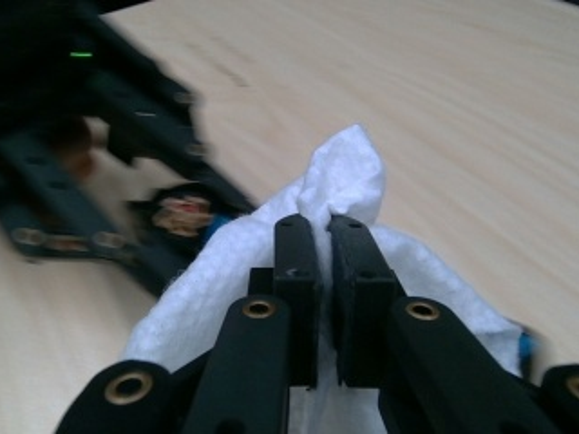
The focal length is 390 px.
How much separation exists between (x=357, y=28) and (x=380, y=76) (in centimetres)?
8.7

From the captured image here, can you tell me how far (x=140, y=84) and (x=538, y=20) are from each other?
0.392 metres

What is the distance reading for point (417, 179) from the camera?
237 millimetres

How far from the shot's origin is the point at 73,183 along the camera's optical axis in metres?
0.126

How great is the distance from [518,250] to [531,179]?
0.058 m

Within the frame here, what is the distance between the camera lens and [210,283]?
0.086 metres

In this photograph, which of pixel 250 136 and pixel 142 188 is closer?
pixel 142 188

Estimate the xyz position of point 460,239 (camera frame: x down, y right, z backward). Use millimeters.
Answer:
(12, 90, -209)

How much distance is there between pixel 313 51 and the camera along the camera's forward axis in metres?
0.339

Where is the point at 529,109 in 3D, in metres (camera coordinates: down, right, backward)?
(-0.077, 0.171, -0.284)

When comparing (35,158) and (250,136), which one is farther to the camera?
(250,136)

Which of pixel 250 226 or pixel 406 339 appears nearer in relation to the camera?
pixel 406 339

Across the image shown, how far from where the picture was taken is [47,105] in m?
0.132

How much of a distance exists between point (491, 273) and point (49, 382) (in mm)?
206

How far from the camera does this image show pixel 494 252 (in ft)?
0.669

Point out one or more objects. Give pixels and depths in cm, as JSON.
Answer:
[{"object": "folded white wipe", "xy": [342, 170], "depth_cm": 11.5}]

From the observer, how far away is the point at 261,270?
0.085 metres

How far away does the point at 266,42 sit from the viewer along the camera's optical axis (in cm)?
35.1
